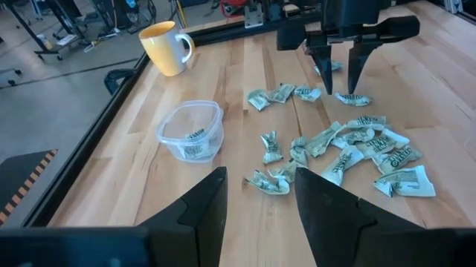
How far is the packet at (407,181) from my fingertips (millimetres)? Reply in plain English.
From the end effector fingertips to the packet at (407,181) it is 224 mm.

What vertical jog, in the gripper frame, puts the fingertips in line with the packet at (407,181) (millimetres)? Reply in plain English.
The TCP, moving up or down in the tool frame to center on the packet at (407,181), needs to go 77 mm down.

